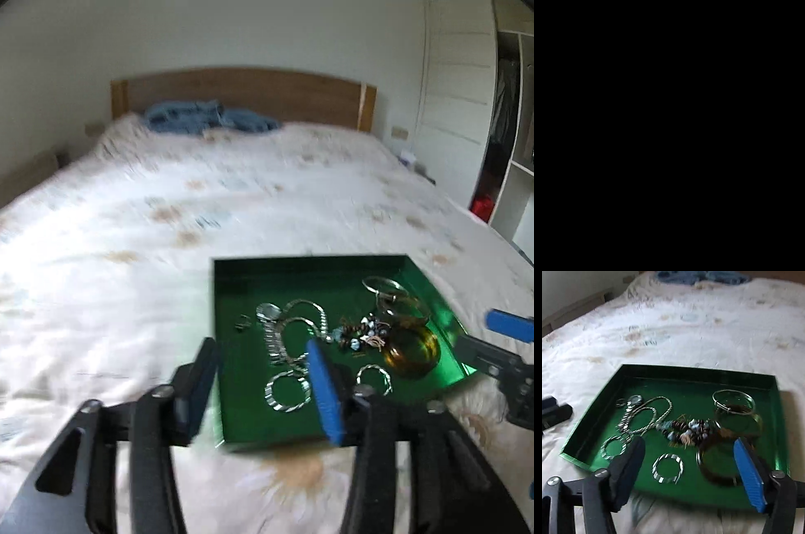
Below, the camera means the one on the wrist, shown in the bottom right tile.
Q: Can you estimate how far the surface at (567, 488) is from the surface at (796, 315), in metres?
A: That's roughly 0.907 metres.
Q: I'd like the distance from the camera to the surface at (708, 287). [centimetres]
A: Around 105.7 centimetres.
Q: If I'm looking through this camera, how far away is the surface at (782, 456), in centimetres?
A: The depth is 17.9 centimetres.
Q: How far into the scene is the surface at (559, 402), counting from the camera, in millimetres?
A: 344 millimetres.
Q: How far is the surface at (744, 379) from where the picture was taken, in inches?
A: The surface at (744, 379) sits about 11.1 inches away.
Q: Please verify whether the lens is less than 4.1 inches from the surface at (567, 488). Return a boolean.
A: True
